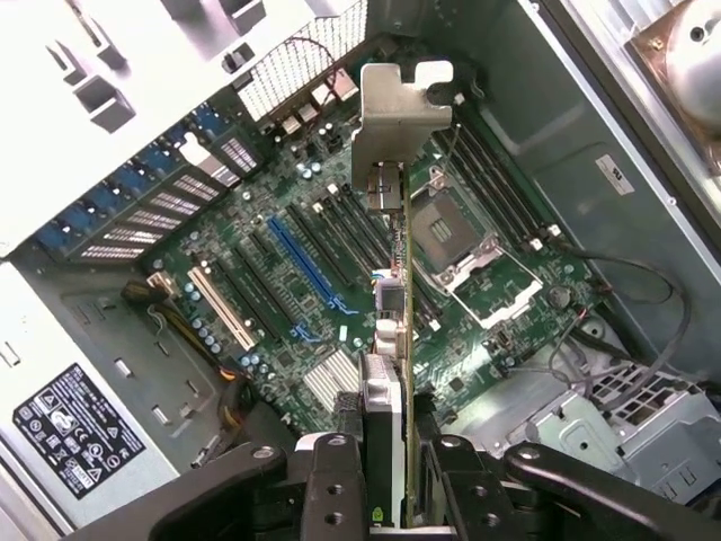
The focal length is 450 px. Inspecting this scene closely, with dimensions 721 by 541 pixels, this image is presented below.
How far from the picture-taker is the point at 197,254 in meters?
0.396

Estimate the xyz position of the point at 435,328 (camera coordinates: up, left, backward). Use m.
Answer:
(-0.046, -0.066, -0.386)

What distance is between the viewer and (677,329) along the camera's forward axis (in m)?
0.348

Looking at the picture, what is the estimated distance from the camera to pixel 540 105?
1.042 ft

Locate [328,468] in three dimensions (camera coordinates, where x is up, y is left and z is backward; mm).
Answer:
(-40, 6, -92)

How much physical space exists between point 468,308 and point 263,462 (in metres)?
0.331

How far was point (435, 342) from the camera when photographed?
15.90 inches

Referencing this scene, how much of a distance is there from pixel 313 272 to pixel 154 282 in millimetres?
133

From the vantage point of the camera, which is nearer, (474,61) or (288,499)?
(288,499)

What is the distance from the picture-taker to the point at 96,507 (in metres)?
0.256

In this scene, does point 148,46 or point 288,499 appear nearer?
point 288,499

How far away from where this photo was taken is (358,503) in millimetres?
79

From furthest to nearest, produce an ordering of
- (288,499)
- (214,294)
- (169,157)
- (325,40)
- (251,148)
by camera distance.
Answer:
1. (214,294)
2. (251,148)
3. (325,40)
4. (169,157)
5. (288,499)

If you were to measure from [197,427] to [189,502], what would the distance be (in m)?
0.249

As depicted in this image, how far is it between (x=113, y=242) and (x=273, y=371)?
0.169m

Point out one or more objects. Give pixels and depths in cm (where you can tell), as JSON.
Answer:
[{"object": "gpu", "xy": [389, 373]}, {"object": "empty processor socket", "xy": [457, 242], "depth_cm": 40.0}, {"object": "motherboard", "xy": [282, 258], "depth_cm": 39.7}]

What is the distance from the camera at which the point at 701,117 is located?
1.383 ft

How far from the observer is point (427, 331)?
1.281 ft
